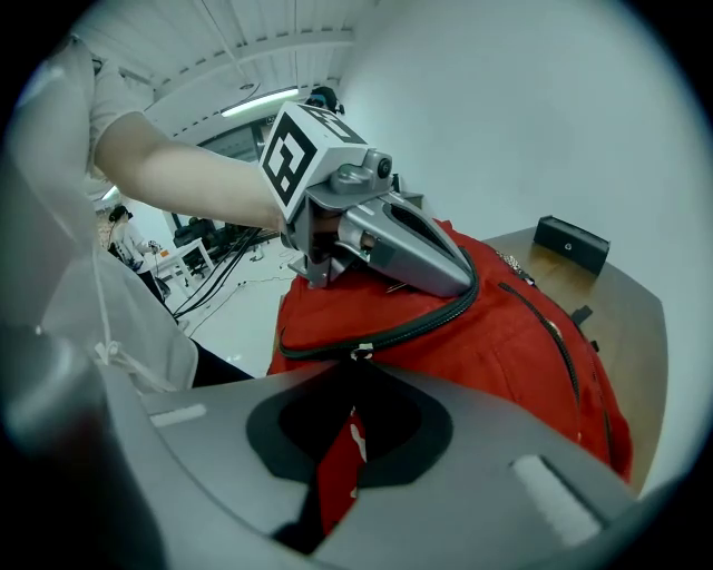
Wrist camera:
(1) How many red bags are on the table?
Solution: There is one red bag.
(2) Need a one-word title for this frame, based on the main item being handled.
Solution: Backpack
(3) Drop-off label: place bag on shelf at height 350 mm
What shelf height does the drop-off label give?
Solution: 350 mm
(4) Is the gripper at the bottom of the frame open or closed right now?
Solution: The gripper looks open, with a gap between its jaws.
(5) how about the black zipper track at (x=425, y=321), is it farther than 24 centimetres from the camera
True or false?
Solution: false
